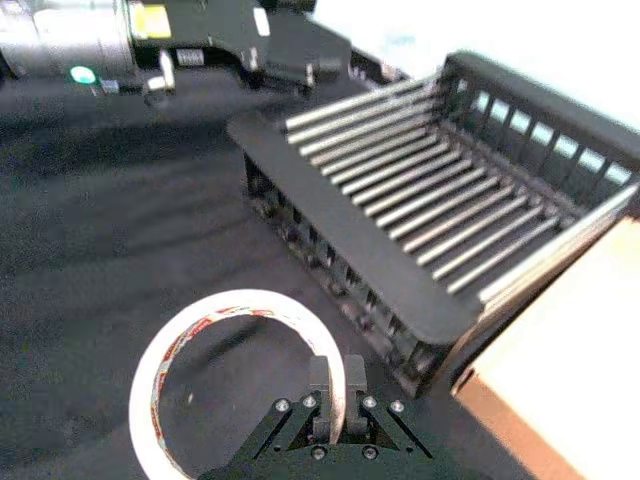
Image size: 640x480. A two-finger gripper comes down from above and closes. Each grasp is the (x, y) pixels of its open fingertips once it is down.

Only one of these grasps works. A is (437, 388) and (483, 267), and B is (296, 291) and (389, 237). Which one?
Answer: B

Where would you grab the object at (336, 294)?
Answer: [[317, 326], [383, 226]]

